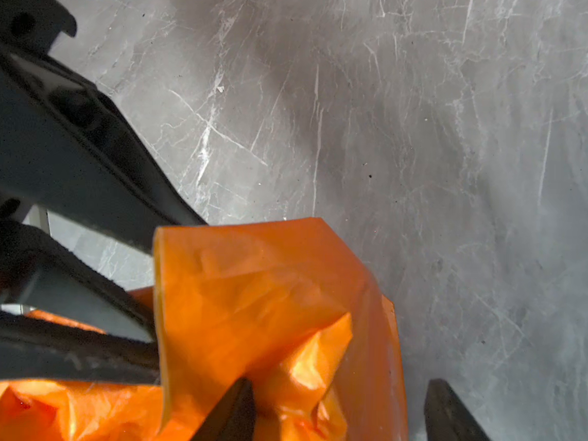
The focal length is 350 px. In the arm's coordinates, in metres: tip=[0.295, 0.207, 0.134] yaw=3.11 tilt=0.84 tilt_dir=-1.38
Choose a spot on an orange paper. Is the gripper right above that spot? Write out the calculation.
Orange paper: pixel (272, 308)
Spot straight below the gripper: (341, 399)
Offset right in the image ≈ -0.017 m
Offset up in the image ≈ 0.022 m
Image right, in the arm's axes = (cos(yaw), sin(yaw)) = (cos(3.11), sin(3.11)) = (-1.000, 0.032)
Image up, in the arm's axes = (-sin(yaw), cos(yaw)) = (-0.032, -1.000)
Move = offset right × image right + offset up × image up = -0.017 × (-1.000, 0.032) + 0.022 × (-0.032, -1.000) = (0.016, -0.023) m
Goal = tip + move = (0.295, 0.207) + (0.016, -0.023) = (0.311, 0.184) m
Distance to move = √(0.016² + (-0.023)²) = 0.028 m
Lined up (within 0.02 m)? 0.028 ≥ 0.02, so no
